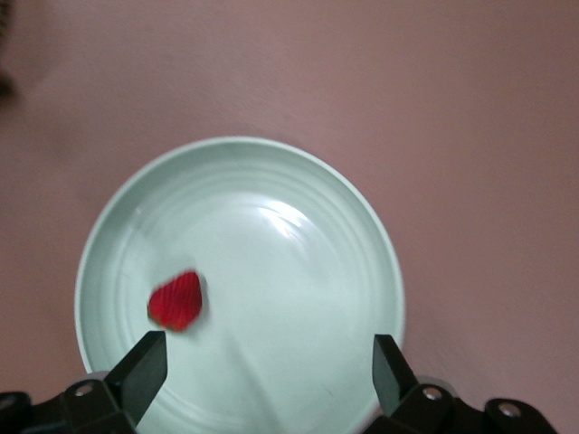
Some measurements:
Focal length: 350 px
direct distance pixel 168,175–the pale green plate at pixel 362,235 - 129 mm
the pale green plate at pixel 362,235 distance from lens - 214 mm
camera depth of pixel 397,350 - 133 mm
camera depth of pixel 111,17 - 261 mm
